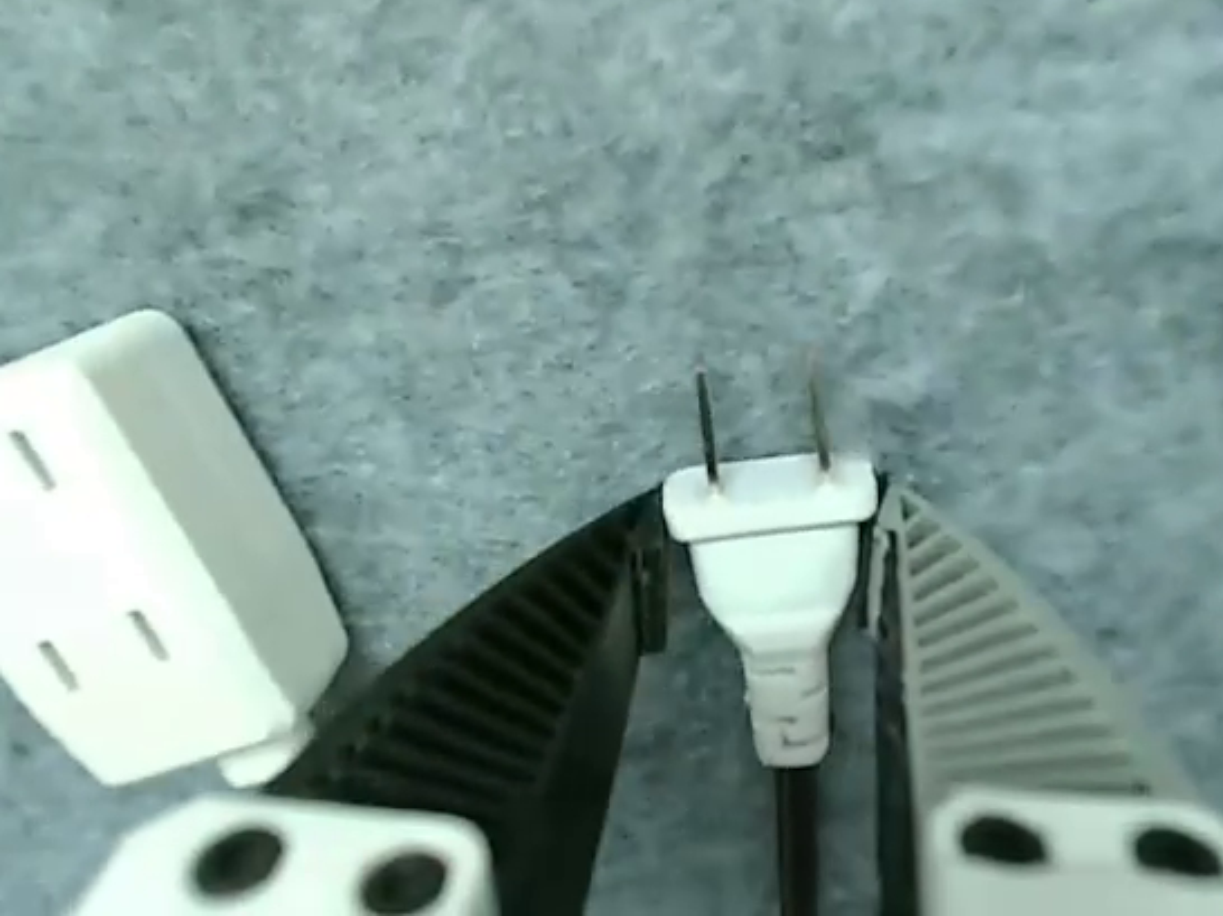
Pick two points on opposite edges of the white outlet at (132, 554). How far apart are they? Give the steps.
Actual span ≈ 4.9 cm
Edges: (47, 347), (215, 755)
Apparent span = √((215 − 47)² + (755 − 347)²) = 441 px
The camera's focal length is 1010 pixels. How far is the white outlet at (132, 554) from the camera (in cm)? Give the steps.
Distance from the camera = focal length × actual span ÷ apparent span = 1010 × 4.9 ÷ 441 = 11.2 cm
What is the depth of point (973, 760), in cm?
8.3
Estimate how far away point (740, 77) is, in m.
0.107
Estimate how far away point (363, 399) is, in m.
0.120
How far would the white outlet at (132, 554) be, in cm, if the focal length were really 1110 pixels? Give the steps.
Distance from the camera = focal length × actual span ÷ apparent span = 1110 × 4.9 ÷ 441 = 12.3 cm
